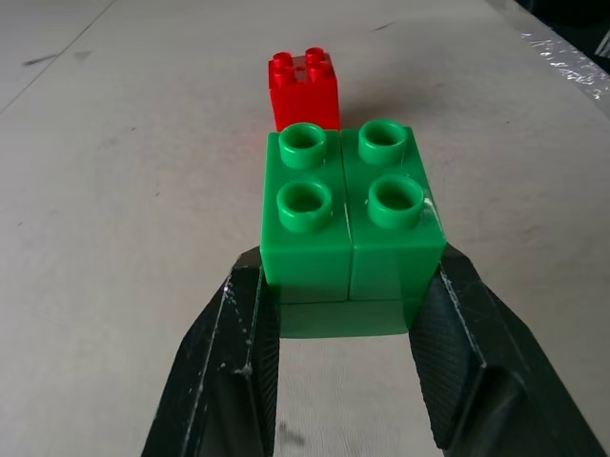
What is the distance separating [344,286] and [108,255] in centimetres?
11.3

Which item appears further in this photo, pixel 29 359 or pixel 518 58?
pixel 518 58

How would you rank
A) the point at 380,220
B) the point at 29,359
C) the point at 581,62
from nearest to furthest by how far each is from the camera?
the point at 380,220, the point at 29,359, the point at 581,62

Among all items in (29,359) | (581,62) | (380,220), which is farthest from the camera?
(581,62)

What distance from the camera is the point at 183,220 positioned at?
0.159 metres

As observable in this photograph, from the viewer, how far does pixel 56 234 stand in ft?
0.527

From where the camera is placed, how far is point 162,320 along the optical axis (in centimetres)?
12.6

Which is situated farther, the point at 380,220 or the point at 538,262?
the point at 538,262

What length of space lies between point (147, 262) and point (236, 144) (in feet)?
0.253

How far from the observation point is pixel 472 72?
0.216 m

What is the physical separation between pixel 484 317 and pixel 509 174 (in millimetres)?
116

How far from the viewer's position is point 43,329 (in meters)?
0.129

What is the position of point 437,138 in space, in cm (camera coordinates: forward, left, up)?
(17.8, -6.3, 4.3)

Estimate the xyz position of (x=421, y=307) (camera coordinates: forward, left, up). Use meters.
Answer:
(0.083, -0.026, -0.017)

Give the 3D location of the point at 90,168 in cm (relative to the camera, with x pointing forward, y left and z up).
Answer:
(19.2, 10.9, 3.2)

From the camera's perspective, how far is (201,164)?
0.183m

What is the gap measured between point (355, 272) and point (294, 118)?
0.386 ft

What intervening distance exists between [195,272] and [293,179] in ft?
0.253

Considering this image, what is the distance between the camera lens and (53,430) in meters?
0.105

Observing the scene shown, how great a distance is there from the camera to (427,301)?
0.079m

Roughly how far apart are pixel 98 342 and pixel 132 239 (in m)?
0.045

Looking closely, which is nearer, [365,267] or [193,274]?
[365,267]

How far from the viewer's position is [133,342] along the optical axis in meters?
0.122
